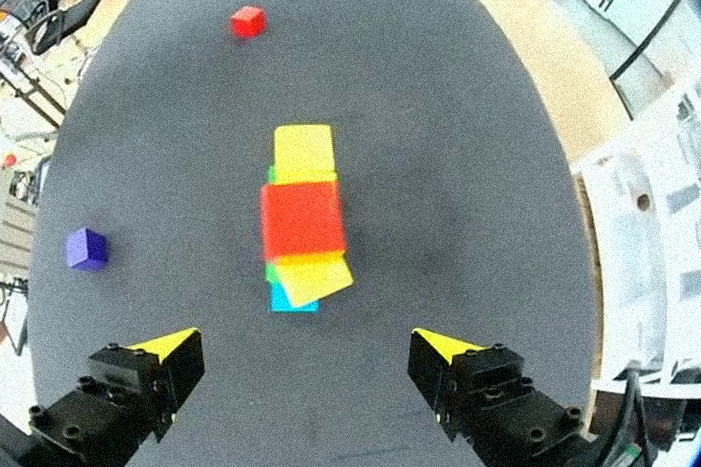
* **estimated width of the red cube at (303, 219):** 3.0 centimetres
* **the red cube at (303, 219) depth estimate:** 11.0 centimetres
